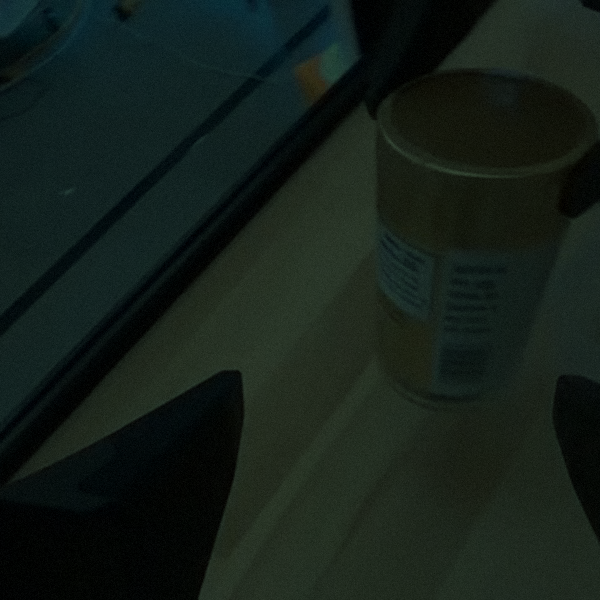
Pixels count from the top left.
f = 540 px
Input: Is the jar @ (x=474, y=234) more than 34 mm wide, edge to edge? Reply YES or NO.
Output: YES
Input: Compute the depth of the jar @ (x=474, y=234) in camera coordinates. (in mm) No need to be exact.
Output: 141 mm
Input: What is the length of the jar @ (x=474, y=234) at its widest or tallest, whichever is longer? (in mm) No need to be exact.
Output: 112 mm
